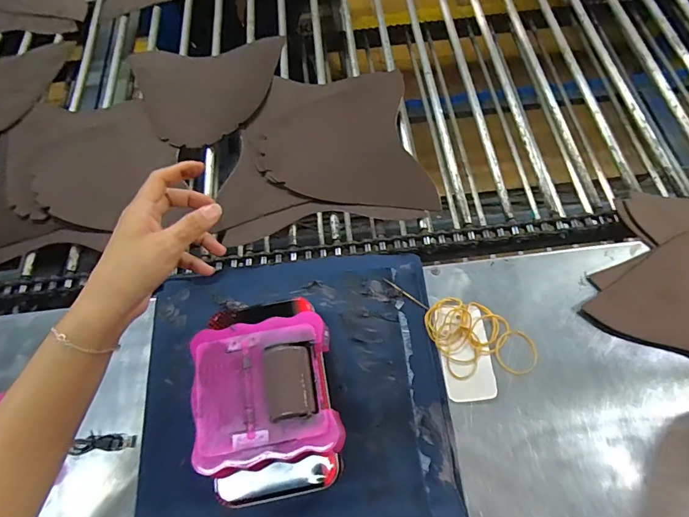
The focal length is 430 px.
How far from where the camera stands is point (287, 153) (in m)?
0.60

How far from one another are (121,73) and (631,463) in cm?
89.0

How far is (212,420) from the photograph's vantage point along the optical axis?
1.043 feet

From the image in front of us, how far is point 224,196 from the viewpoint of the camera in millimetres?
585

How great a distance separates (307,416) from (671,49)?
799mm

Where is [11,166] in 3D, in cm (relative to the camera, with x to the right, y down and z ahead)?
(-46.6, -12.9, 60.9)

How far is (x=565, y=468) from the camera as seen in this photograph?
1.320 feet

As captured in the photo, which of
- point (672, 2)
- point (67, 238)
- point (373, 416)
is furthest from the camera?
point (672, 2)

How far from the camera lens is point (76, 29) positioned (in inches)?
30.93

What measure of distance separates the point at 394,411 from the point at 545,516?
0.17 m

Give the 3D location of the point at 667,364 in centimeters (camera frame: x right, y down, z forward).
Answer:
(33.9, 11.1, 43.9)

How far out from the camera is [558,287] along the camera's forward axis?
0.48 metres

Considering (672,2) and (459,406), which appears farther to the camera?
(672,2)

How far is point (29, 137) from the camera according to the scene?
64.3 centimetres

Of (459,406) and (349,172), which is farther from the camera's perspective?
(349,172)

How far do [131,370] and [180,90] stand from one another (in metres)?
0.45

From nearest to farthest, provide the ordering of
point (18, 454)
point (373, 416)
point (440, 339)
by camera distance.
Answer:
point (18, 454) < point (373, 416) < point (440, 339)

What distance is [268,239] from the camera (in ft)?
1.82

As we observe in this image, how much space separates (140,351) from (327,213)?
275 mm

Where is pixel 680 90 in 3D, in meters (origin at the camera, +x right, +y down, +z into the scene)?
(0.504, -0.252, 0.627)

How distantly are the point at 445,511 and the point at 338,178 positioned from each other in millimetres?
412

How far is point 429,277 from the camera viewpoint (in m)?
0.50

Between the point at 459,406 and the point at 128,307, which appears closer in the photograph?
the point at 128,307
